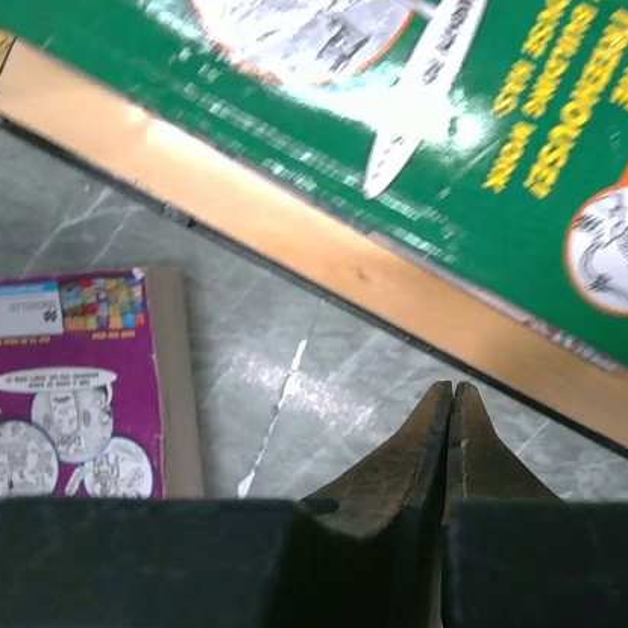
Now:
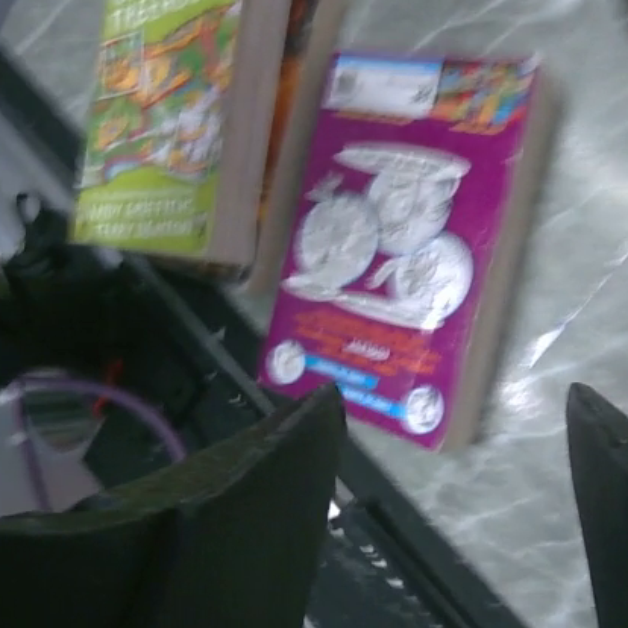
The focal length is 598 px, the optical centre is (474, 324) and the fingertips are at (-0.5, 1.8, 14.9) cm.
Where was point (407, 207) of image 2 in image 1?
[73, 419]
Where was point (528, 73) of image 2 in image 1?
[137, 282]
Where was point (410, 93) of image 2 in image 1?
[37, 314]
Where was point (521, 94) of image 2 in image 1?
[138, 301]
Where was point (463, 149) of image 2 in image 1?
[105, 358]
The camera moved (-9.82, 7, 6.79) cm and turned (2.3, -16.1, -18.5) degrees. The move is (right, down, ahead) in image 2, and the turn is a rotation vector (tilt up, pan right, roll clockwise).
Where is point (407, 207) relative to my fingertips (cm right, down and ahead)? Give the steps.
Same point in image 1: (73, 419)
Lens distortion: small
Corrected for the turn = (73, 419) rotated by (-2.3, 16.1, 18.5) degrees = (268, 339)
Parallax in x = 268 − 407 = -139 px
Pixels from centre = 268 − 474 = -206 px
Depth = (focal length × move right − pixels from centre × move ahead) ÷ parallax = (598 × (-9.82) − (-206) × 6.79) ÷ (-139) = (-5872.36 − (-1398.74)) ÷ (-139) = -4473.62 ÷ (-139) = 32.2 cm
Right of the camera = (x − centre x) × depth ÷ focal length = (407 − 474) × 32.2 ÷ 598 = -3.6 cm
Down from the camera = (y − centre y) × depth ÷ focal length = (207 − 324) × 32.2 ÷ 598 = -6.3 cm
Offset = (right, down, depth) − fingertips = (-3.6, -6.3, 32.2) − (-0.5, 1.8, 14.9) = (-3.1, -8.1, 17.3) cm
Between the fingers? no
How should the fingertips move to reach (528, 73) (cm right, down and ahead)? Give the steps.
Same point in image 1: (137, 282)
Lens distortion: small
Corrected for the turn = (137, 282) rotated by (-2.3, 16.1, 18.5) degrees = (354, 240)
Parallax in x = 354 − 528 = -174 px
Pixels from centre = 354 − 474 = -120 px
Depth = (focal length × move right − pixels from centre × move ahead) ÷ parallax = (598 × (-9.82) − (-120) × 6.79) ÷ (-174) = (-5872.36 − (-814.8)) ÷ (-174) = -5057.56 ÷ (-174) = 29.1 cm
Right of the camera = (x − centre x) × depth ÷ focal length = (528 − 474) × 29.1 ÷ 598 = 2.6 cm
Down from the camera = (y − centre y) × depth ÷ focal length = (73 − 324) × 29.1 ÷ 598 = -12.2 cm
Offset = (right, down, depth) − fingertips = (2.6, -12.2, 29.1) − (-0.5, 1.8, 14.9) = (3.1, -14.0, 14.2) cm
Between the fingers? no
